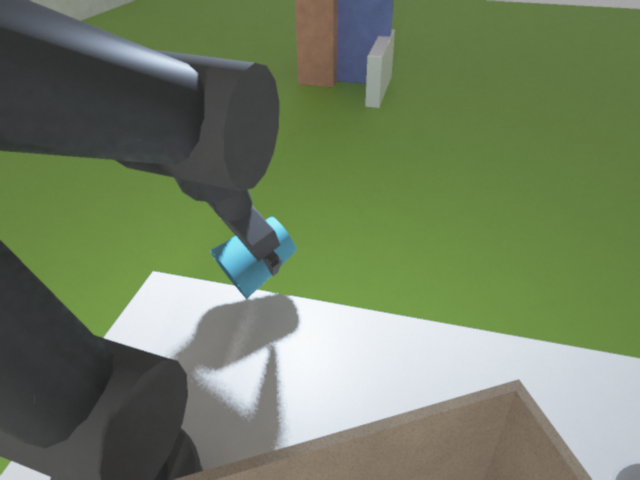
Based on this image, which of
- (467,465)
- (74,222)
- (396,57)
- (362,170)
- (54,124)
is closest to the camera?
(54,124)

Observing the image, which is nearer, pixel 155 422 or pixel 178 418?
pixel 155 422

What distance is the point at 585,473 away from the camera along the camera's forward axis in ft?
0.99

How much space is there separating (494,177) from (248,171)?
6.021 ft

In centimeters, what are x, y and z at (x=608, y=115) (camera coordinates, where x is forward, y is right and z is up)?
(253.5, 136.3, 58.8)

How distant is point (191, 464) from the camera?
504mm

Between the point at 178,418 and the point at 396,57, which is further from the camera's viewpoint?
the point at 396,57

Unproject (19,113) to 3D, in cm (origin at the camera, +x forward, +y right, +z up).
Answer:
(26.0, -14.6, 6.1)

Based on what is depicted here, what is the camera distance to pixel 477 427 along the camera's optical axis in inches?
14.18

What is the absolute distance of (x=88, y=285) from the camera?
5.462 feet

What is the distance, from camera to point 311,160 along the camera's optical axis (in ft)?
7.36

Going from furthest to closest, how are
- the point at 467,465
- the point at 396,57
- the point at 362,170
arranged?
the point at 396,57 > the point at 362,170 > the point at 467,465

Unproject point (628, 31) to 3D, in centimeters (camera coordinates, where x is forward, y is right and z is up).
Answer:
(347.2, 199.7, 135.0)

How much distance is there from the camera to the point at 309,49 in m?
2.73

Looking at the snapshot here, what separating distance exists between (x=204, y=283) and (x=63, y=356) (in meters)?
0.42

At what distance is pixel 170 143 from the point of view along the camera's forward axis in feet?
1.27

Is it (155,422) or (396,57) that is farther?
(396,57)

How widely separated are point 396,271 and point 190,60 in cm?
133.4

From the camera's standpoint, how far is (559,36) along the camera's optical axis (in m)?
3.41

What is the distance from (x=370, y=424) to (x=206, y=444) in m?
0.29

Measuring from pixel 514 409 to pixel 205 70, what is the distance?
33.3 cm

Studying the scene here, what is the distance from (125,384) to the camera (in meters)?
0.37

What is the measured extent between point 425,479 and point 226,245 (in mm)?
372
